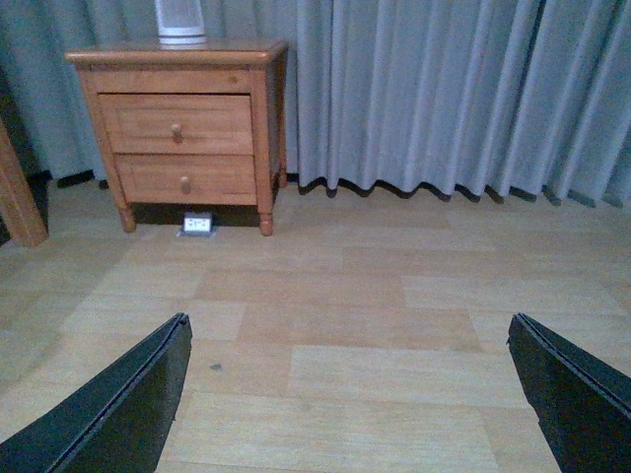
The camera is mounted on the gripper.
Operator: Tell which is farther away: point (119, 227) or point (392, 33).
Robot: Point (119, 227).
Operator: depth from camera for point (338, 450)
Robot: Around 627 mm.
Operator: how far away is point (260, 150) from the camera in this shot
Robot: Around 983 mm.
